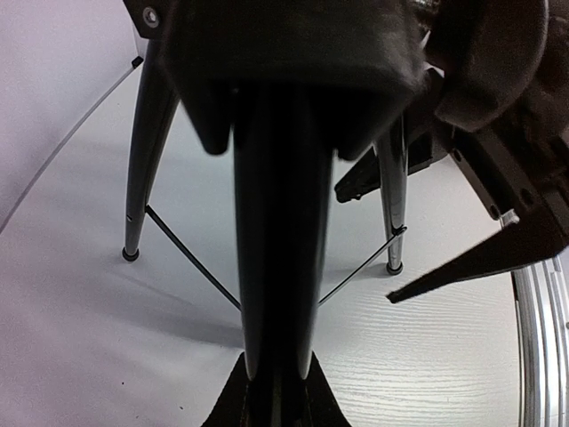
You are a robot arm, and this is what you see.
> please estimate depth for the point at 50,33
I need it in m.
~0.329 m
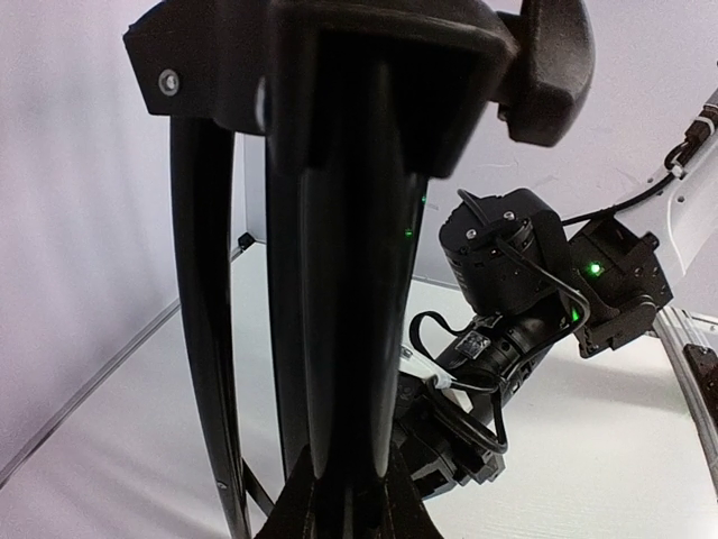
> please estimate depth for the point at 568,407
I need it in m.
~0.364 m
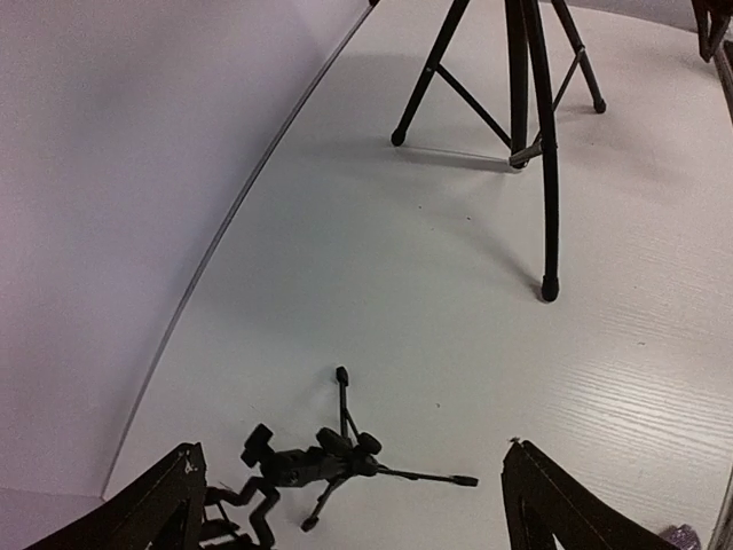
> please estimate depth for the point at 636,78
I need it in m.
~0.449 m
